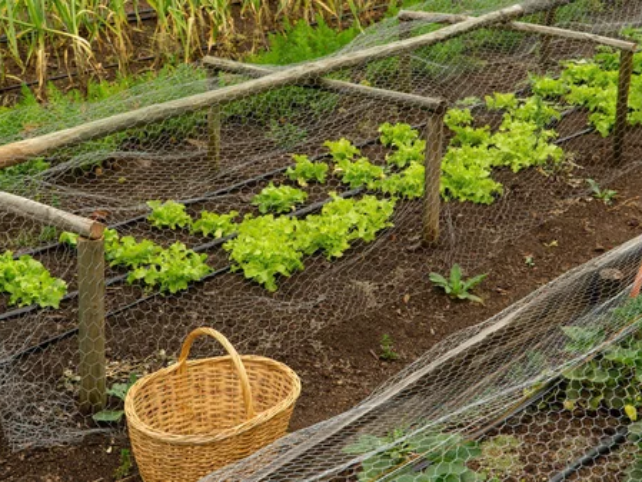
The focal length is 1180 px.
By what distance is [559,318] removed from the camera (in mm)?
4676

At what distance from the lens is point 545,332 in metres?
4.64

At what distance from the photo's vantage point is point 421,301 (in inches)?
226

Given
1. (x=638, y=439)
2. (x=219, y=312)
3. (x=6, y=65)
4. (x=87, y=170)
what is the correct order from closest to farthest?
1. (x=638, y=439)
2. (x=219, y=312)
3. (x=87, y=170)
4. (x=6, y=65)

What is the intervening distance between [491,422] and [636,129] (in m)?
4.13

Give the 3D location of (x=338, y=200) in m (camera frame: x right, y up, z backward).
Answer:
(0.09, 0.21, -6.20)

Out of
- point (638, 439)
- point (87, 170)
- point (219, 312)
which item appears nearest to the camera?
point (638, 439)

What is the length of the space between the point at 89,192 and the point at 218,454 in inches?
101

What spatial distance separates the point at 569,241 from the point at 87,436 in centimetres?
295

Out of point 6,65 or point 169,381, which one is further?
point 6,65

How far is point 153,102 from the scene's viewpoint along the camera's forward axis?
6.11 m

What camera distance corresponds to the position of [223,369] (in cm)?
462

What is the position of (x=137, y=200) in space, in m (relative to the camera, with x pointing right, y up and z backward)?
(-0.98, 0.22, -6.33)

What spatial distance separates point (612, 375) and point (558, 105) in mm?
3790

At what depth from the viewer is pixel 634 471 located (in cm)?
391

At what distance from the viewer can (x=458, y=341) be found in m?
4.76

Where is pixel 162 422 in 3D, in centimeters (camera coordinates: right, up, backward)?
(-61, -70, -453)

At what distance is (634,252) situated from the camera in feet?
16.1

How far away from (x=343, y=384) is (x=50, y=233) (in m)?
1.87

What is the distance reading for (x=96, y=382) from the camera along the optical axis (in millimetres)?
4646

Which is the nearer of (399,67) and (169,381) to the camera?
(169,381)

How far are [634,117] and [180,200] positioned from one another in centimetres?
311

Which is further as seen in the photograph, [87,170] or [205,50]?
[205,50]
